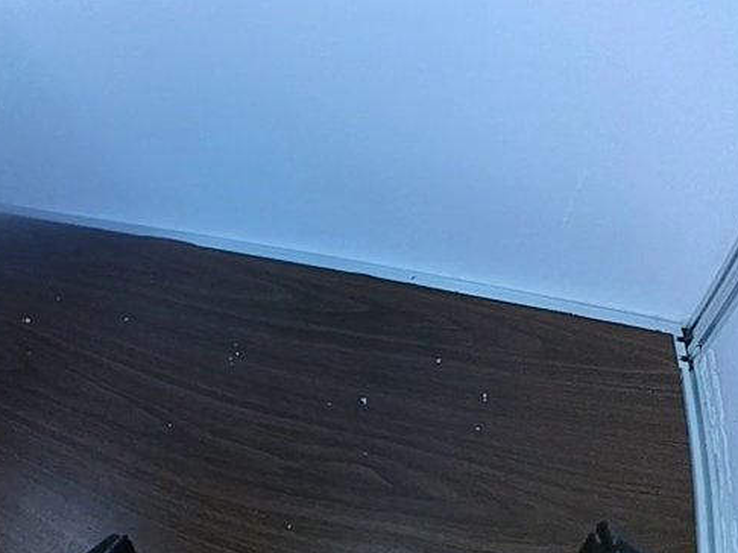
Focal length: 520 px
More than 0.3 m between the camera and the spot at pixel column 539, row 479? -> Yep.
